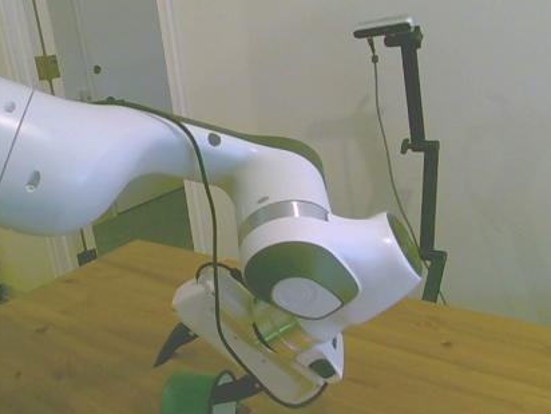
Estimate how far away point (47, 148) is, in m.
0.373
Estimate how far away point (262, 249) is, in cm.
45.8
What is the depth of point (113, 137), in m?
0.412
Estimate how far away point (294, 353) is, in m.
0.557
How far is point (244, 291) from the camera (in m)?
0.581
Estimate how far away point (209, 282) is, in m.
0.575
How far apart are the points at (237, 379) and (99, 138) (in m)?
0.398
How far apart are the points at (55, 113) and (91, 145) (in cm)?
3.5
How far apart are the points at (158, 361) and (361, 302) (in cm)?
28.2
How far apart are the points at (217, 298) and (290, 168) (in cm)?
16.7
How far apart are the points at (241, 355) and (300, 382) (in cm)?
7.5
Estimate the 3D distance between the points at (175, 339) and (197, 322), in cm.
5.5
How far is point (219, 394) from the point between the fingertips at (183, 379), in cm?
5.0
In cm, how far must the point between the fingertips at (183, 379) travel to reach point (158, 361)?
5.0
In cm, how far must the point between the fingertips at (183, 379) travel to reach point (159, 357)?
5.1
